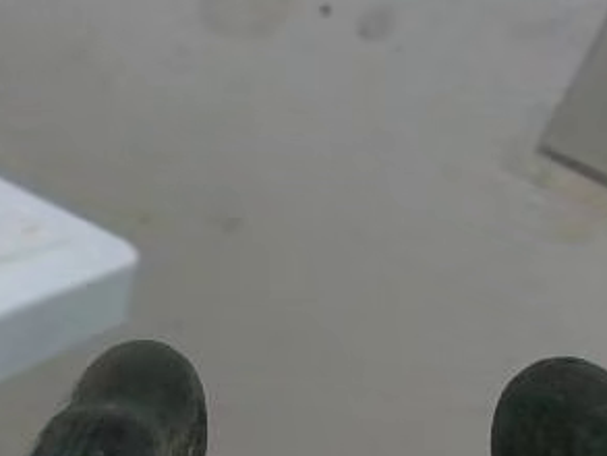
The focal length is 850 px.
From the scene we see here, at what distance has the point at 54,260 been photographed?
431 millimetres

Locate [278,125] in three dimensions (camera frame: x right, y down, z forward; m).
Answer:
(-0.019, -0.079, 0.675)

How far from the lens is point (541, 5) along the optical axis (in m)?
0.59

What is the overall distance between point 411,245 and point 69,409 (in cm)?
58.1

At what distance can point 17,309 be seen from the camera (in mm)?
379

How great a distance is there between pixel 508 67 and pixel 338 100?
0.418 feet

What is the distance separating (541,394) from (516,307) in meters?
0.55

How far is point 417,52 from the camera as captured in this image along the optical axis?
62.5 cm

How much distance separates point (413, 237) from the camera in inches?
25.50

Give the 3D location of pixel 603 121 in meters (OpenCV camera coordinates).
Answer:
(0.204, -0.071, 0.583)

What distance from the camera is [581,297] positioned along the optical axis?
607 millimetres

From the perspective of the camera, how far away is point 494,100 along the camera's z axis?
0.61 metres

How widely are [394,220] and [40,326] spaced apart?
1.068 feet

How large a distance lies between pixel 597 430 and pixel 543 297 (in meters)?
0.56

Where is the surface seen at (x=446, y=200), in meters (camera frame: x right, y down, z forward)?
(0.107, -0.019, 0.634)

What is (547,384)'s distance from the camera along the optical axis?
9.4 cm

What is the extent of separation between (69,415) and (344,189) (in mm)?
592

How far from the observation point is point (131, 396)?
83 mm
